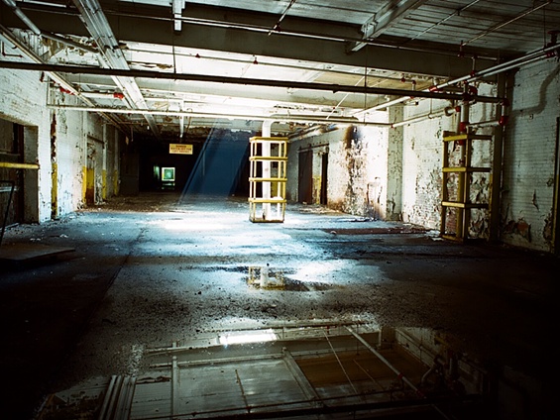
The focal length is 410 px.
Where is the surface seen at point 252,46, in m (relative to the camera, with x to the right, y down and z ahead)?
(-0.45, -2.67, 6.72)

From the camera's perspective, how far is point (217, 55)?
7392mm

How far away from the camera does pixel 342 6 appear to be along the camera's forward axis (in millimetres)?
5654

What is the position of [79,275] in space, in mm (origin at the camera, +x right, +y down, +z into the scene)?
(-2198, 723, 4514)

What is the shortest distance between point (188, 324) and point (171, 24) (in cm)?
494

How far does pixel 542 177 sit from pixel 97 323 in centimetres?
692

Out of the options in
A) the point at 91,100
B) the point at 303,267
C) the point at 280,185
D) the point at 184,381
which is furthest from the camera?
the point at 91,100

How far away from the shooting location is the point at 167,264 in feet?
17.0

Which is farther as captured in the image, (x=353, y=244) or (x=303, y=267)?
(x=353, y=244)

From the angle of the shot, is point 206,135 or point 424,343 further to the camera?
point 206,135

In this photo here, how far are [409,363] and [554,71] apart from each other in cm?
620

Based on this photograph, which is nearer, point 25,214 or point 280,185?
point 25,214

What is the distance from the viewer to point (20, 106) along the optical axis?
7736 millimetres

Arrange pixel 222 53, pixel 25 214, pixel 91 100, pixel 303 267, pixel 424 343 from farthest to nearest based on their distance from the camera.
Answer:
pixel 91 100
pixel 25 214
pixel 222 53
pixel 303 267
pixel 424 343

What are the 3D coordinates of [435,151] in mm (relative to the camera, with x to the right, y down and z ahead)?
(3690, -1399, 9804)

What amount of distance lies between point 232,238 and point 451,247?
389cm

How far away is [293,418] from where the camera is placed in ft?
6.24

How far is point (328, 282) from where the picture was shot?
4492 millimetres

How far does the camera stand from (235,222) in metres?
10.4

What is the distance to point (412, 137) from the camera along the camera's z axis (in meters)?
10.8

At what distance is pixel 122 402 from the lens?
201cm

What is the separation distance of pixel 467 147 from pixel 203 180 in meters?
23.4

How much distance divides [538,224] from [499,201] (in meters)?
0.91
